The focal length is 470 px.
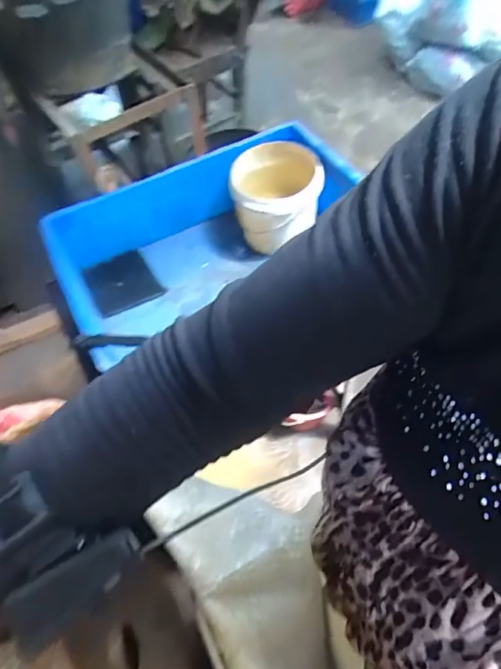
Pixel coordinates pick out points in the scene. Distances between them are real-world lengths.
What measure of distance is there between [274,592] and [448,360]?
44.8 cm

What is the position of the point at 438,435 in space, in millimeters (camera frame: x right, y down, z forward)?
(93, 50, 232)

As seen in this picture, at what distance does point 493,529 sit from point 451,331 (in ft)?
0.291

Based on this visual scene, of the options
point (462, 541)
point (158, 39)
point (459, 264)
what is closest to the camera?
point (459, 264)

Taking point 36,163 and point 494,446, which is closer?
point 494,446

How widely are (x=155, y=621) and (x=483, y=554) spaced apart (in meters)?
0.359

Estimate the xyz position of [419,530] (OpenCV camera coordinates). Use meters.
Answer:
(0.082, 0.095, 0.227)

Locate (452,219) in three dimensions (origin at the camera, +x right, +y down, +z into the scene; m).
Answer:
(0.080, -0.046, 0.186)

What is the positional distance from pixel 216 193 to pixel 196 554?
67.1 cm

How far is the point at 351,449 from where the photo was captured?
0.268m

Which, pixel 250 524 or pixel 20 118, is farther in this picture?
pixel 20 118

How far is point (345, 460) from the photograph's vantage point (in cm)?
27.0

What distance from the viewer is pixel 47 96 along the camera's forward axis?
1.320 meters

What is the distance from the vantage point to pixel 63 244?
827 millimetres

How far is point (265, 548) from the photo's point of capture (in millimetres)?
577

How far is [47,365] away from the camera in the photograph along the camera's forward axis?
1.693 m

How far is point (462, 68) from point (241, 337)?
280.1 centimetres

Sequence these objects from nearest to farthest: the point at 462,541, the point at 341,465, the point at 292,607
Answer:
the point at 462,541
the point at 341,465
the point at 292,607

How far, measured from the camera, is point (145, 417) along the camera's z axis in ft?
0.873

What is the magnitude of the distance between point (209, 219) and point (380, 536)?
2.731 ft

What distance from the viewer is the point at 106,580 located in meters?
0.263

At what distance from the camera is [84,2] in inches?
47.42

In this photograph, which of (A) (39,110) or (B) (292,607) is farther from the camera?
(A) (39,110)
